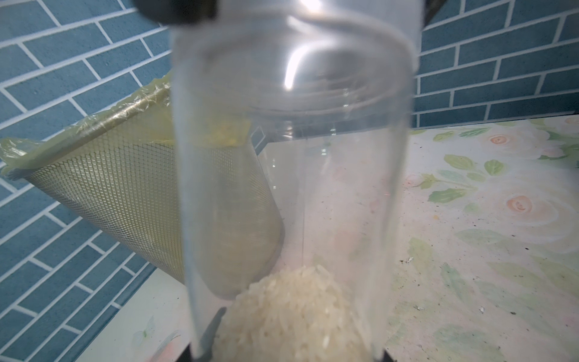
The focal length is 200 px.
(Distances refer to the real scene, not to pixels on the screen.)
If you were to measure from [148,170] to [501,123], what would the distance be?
0.601 m

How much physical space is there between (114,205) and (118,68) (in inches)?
14.81

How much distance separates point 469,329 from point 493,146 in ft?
1.057

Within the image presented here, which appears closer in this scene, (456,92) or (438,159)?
(438,159)

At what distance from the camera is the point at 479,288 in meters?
0.230

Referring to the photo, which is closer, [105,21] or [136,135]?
[136,135]

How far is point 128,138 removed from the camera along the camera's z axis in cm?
17.4

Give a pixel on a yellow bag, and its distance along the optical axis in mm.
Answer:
(124, 188), 203 mm

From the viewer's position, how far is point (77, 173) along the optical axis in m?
0.183

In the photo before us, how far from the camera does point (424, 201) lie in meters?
0.335

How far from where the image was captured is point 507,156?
34.0cm

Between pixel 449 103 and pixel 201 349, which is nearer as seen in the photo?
pixel 201 349

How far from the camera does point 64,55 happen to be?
0.360m

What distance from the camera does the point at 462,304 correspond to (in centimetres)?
22.4

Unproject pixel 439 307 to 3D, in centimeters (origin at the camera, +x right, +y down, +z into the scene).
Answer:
(17.9, 12.0, 23.0)

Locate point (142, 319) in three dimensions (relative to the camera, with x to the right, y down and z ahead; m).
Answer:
(-0.264, 0.219, 0.381)

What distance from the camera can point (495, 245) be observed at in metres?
0.255

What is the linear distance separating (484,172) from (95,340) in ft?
2.468
